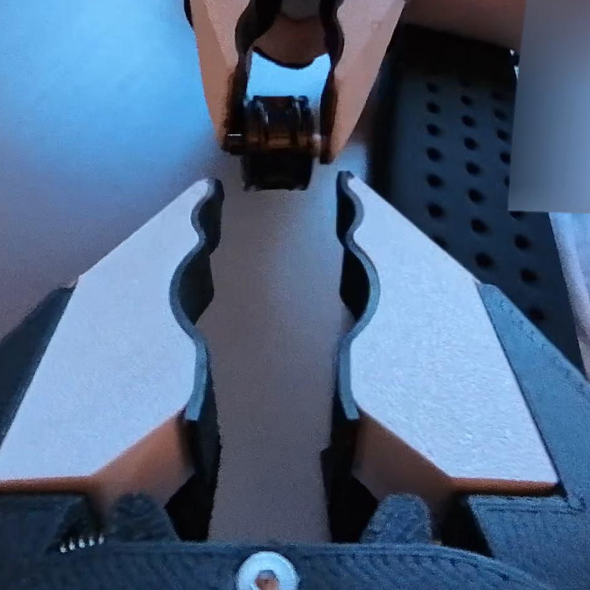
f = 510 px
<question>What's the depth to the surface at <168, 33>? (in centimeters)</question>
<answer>about 29.5 centimeters</answer>
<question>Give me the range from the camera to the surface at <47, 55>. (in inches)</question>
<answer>about 10.1 inches</answer>
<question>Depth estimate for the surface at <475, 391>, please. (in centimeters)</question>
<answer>about 7.7 centimeters</answer>
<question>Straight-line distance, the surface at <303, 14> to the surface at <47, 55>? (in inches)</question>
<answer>about 5.5 inches</answer>
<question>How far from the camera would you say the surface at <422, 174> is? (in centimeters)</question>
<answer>about 26.3 centimeters</answer>
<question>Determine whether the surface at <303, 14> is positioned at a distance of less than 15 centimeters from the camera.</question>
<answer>no</answer>
